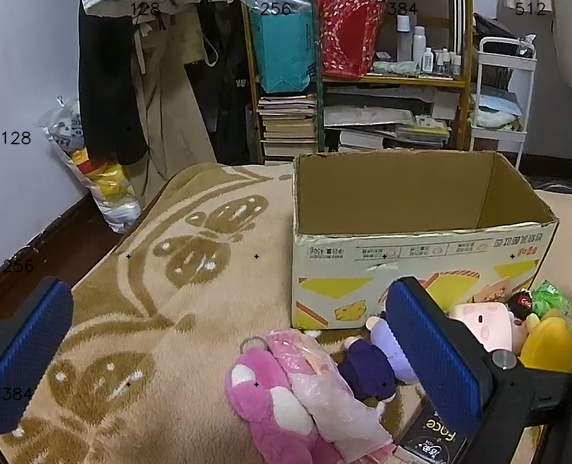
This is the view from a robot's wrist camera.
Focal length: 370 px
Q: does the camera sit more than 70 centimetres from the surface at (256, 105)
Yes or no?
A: Yes
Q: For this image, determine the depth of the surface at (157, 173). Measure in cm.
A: Close to 114.9 centimetres.
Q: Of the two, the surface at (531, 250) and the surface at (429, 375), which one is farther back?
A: The surface at (531, 250).
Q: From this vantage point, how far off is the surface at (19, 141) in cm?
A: Maybe 88.8 centimetres.
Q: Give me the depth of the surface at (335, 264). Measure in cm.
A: About 28.9 centimetres from the camera.
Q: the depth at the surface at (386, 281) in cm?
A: It's roughly 30.3 centimetres from the lens.
